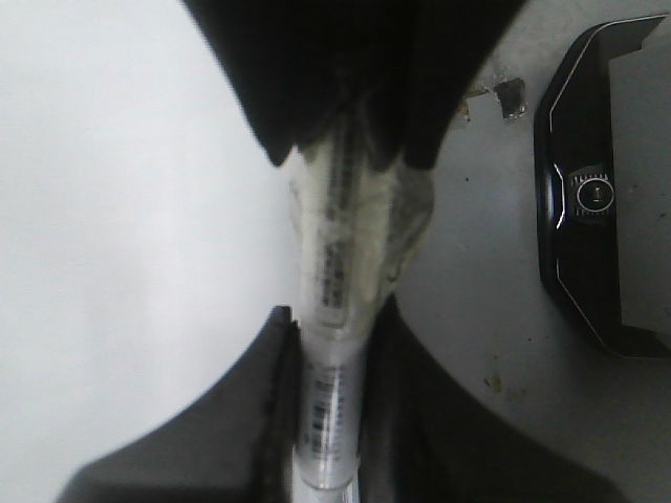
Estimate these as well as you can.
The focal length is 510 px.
1. Looking at the round button near [594, 191], how wide is it, in cm?
5.3 cm.
